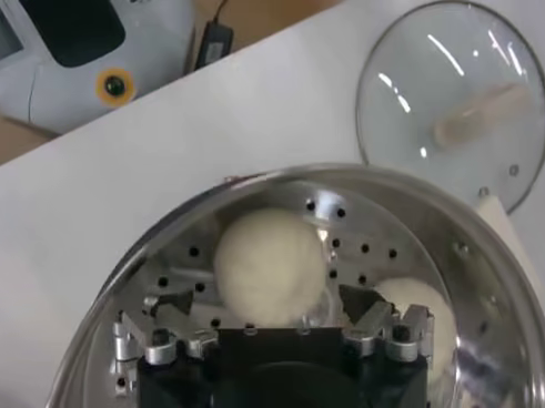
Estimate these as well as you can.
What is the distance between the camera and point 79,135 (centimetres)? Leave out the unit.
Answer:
36.1
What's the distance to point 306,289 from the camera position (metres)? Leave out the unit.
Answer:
0.218
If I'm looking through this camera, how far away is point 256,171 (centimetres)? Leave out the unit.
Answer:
41.4
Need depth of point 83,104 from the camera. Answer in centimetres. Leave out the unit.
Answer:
84.7
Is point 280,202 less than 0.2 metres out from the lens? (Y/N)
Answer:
N
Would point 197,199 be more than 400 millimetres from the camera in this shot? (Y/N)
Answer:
N
